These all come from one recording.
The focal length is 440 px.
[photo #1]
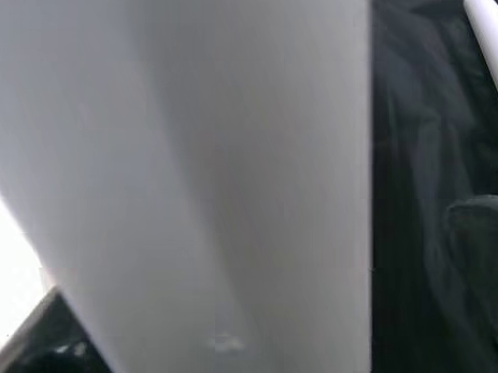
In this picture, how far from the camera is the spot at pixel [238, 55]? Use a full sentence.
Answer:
The spot at pixel [238, 55] lies at roughly 5.6 cm from the camera.
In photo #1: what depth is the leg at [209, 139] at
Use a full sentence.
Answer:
The depth of the leg at [209, 139] is 5.5 cm.
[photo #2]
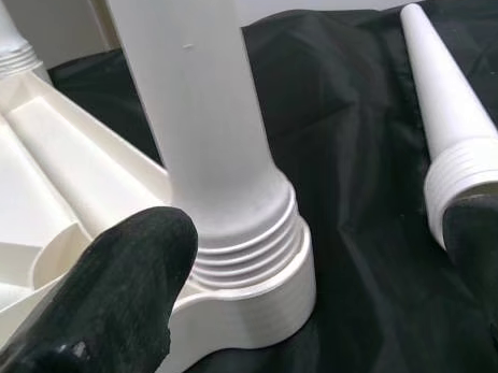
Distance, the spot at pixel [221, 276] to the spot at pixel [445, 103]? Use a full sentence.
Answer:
The vector from the spot at pixel [221, 276] to the spot at pixel [445, 103] has a length of 17.0 cm.
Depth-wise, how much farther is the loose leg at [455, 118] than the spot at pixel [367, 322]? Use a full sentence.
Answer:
The front-to-back separation from the spot at pixel [367, 322] back to the loose leg at [455, 118] is 4.6 cm.
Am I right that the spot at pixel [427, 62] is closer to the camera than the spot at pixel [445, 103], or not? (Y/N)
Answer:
N
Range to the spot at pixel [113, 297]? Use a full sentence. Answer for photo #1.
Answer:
The depth of the spot at pixel [113, 297] is 6.1 cm.
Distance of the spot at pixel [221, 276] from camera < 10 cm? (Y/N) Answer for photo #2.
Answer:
N
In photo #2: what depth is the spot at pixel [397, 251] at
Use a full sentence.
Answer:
In camera coordinates, the spot at pixel [397, 251] has a depth of 21.1 cm.
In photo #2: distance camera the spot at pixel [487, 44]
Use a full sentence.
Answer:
The camera is separated from the spot at pixel [487, 44] by 39.0 cm.
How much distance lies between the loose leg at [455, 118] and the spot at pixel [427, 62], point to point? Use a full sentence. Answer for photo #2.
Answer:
The spot at pixel [427, 62] lies at a distance from the loose leg at [455, 118] of about 9.8 cm.
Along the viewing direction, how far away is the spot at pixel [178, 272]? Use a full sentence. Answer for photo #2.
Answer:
Relative to the camera, the spot at pixel [178, 272] sits at a depth of 9.3 cm.
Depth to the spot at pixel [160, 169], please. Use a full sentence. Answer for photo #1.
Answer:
The spot at pixel [160, 169] sits 5.3 cm from the camera.
